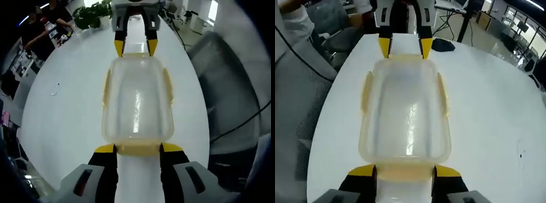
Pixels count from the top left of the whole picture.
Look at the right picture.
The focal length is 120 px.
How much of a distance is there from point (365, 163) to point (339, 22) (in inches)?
54.06

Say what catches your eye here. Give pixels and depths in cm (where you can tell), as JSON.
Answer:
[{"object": "mesh chair", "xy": [276, 134]}, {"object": "table", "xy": [489, 112], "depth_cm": 27.5}]

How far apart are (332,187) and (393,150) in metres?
0.167

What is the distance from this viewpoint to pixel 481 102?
0.289m

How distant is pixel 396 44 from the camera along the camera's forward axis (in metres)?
0.390

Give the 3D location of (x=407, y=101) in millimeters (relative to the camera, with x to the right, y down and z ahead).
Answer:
(-5, 1, 222)

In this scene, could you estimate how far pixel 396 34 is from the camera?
1.440 feet

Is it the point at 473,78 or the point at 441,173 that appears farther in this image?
the point at 473,78

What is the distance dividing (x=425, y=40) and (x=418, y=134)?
162 mm

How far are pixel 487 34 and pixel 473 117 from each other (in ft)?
13.908

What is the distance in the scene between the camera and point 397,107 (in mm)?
214

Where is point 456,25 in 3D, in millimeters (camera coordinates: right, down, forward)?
(1256, -2062, 2415)

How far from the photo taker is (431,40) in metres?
0.179

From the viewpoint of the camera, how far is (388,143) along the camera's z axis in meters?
0.175

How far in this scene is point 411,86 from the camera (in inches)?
9.32

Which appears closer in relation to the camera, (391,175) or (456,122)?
(391,175)

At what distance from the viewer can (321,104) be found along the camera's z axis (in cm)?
25.5

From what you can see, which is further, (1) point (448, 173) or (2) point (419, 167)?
(2) point (419, 167)
